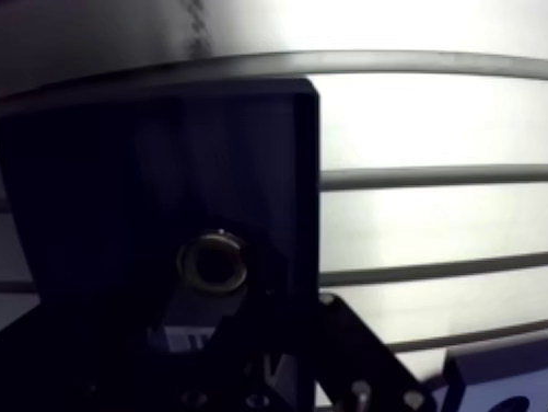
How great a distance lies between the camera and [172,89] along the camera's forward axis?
155mm

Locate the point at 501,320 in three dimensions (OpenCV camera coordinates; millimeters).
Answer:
(130, 65, 208)

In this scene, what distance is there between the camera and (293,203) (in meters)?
0.172

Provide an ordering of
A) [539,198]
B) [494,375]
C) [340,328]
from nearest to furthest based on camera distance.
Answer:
[340,328]
[539,198]
[494,375]

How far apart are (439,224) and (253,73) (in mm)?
106

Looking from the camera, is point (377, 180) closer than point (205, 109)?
No

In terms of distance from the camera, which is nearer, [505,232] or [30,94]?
[30,94]

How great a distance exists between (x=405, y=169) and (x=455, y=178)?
25 millimetres

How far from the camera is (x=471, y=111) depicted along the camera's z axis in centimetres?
16.1

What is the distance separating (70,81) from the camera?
0.160 metres

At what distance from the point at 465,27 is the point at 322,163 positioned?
0.274 ft

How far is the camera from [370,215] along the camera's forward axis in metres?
0.182

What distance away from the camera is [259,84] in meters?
0.148

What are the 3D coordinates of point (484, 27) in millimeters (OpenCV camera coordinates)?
(86, -74, 146)

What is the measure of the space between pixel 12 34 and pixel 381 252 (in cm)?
19.7

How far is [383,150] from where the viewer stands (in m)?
0.169

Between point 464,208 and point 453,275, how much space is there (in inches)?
1.50

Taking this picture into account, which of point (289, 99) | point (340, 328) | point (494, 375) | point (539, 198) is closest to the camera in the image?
point (340, 328)

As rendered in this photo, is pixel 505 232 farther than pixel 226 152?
Yes

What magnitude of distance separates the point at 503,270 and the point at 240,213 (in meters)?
0.140

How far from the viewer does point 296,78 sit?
6.06 inches

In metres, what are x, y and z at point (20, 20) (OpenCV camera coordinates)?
(-0.111, -0.081, 0.146)

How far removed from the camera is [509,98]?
0.517 feet
